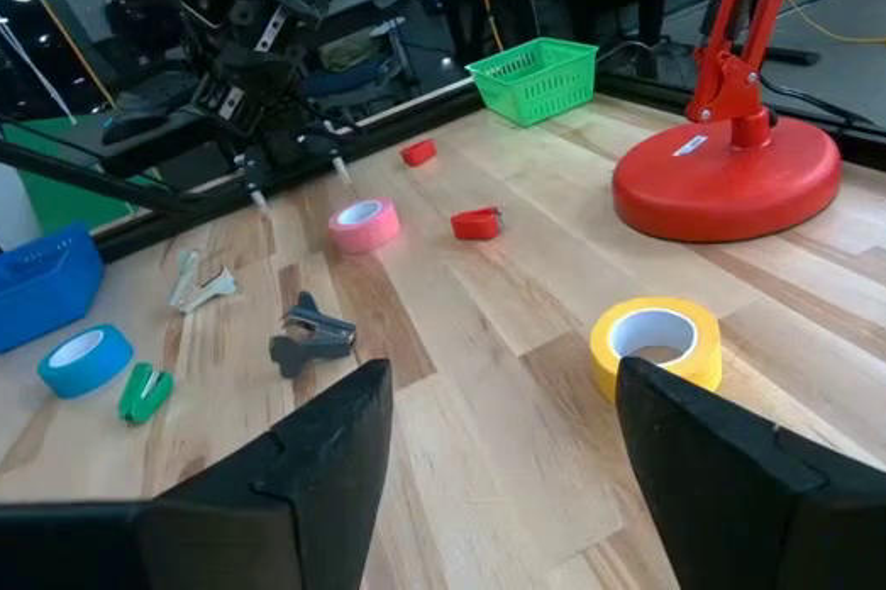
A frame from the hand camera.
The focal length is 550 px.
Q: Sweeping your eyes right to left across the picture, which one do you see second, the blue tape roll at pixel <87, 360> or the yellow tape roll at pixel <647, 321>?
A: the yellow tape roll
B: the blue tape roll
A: B: the blue tape roll
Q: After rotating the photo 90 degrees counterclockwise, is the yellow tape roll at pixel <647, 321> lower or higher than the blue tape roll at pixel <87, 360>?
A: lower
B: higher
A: B: higher
